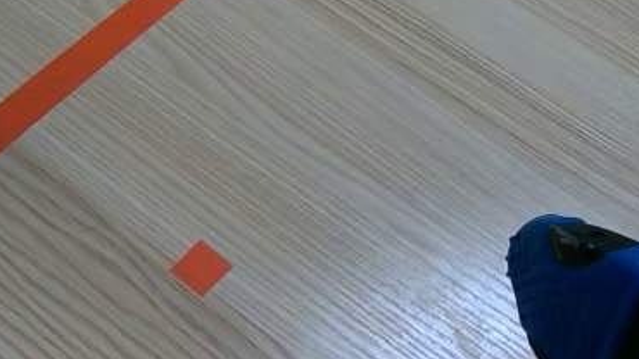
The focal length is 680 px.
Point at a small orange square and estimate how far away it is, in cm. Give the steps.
Location: (199, 264)
Endpoints: (185, 284), (217, 252)
Span in the image = √((217 − 185)² + (284 − 252)²) = 45 px
Physical span ≈ 2.0 cm
Distance from the camera = focal length × physical span ÷ span in the image = 680 × 2.0 ÷ 45 = 30.2 cm
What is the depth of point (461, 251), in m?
0.322
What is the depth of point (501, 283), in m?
0.318
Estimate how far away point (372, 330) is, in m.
0.299
